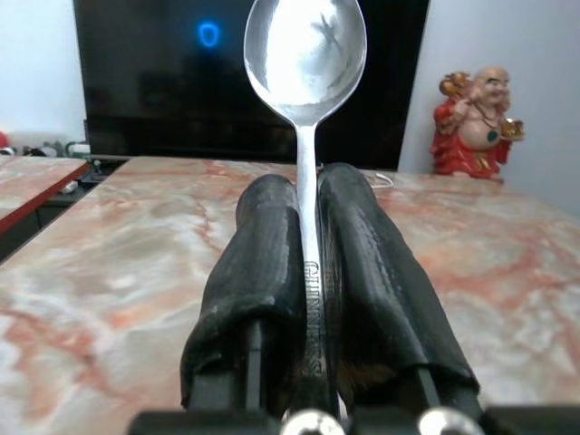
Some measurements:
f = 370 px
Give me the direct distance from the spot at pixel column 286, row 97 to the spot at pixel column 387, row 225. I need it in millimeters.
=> 65 millimeters.
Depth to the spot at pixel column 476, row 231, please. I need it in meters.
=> 0.58 meters.
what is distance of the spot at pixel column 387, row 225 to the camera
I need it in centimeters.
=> 7 centimeters.
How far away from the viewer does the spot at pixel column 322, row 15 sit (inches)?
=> 5 inches.
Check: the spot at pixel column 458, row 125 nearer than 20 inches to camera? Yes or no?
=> No.
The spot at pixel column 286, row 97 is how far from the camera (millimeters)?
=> 119 millimeters.
